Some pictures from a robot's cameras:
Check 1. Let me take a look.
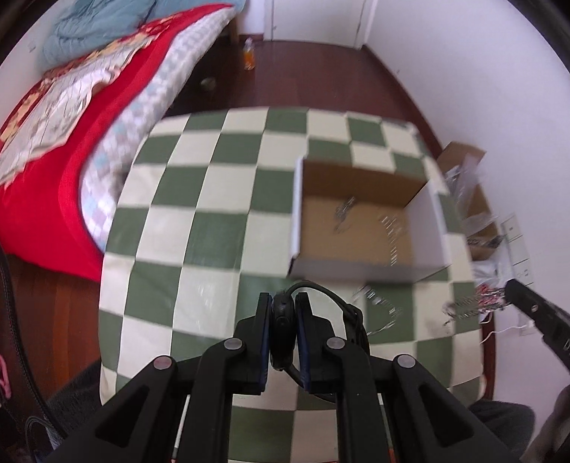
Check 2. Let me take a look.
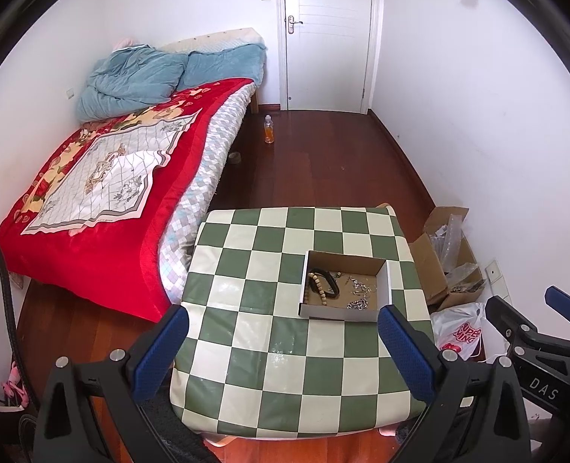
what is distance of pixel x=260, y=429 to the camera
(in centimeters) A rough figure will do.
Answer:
It's 31 centimeters away.
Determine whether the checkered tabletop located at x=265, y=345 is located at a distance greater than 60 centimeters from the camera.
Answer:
no
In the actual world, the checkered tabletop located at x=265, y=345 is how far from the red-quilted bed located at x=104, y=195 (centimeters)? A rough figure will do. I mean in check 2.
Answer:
Around 79 centimeters.
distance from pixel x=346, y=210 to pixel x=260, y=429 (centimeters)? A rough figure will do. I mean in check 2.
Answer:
About 60 centimeters.
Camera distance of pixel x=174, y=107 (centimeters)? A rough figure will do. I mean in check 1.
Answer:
The depth is 108 centimeters.
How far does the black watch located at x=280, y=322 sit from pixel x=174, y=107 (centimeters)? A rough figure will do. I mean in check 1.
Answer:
About 139 centimeters, straight-line.
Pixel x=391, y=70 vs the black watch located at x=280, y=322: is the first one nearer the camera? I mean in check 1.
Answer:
no
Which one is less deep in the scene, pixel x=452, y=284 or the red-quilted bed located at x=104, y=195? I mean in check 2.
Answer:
That's the red-quilted bed located at x=104, y=195.
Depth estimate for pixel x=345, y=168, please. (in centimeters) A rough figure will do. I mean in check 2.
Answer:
Looks like 154 centimeters.
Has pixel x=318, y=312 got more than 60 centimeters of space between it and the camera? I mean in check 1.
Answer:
no
